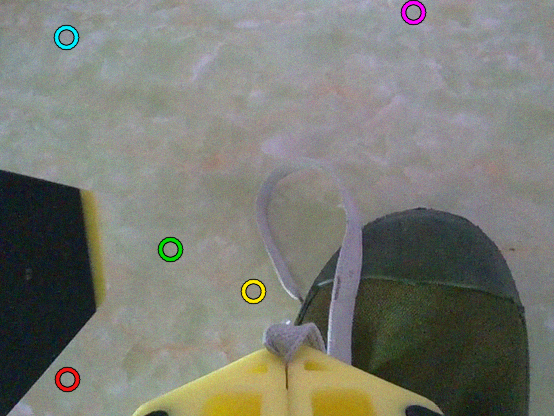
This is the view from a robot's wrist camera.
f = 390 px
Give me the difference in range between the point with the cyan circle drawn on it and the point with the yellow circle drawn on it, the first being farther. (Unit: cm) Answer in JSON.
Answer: {"answer_cm": 12.6}
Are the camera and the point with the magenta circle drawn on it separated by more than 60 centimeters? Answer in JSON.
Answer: {"answer": false}
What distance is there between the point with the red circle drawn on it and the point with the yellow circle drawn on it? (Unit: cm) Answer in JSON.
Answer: {"answer_cm": 12.4}
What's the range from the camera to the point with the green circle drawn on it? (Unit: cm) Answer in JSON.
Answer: {"answer_cm": 24.5}
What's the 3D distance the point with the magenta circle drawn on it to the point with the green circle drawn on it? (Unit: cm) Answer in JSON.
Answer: {"answer_cm": 23.6}
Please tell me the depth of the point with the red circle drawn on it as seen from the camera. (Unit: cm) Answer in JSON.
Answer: {"answer_cm": 22.7}
